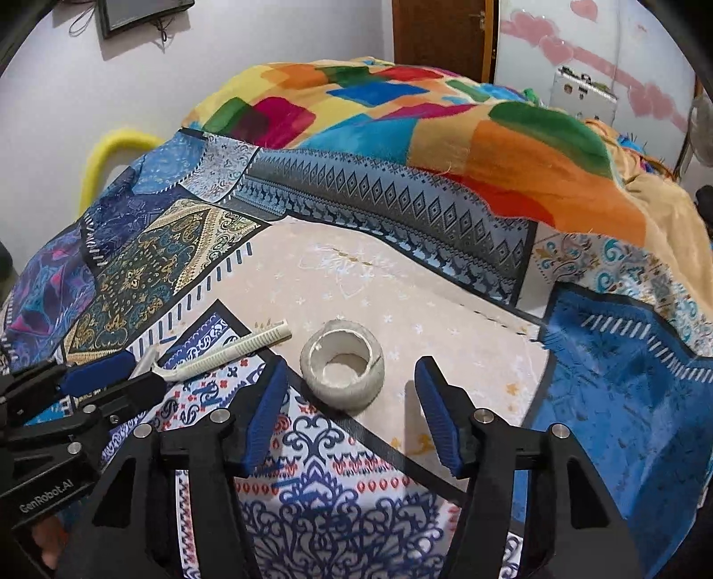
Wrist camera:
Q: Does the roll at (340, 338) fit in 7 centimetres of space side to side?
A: Yes.
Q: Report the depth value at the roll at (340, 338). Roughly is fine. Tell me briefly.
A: Along the camera's viewing axis, the roll at (340, 338) is 13 centimetres out.
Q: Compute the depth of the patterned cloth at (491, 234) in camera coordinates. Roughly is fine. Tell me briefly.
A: In camera coordinates, the patterned cloth at (491, 234) has a depth of 19 centimetres.
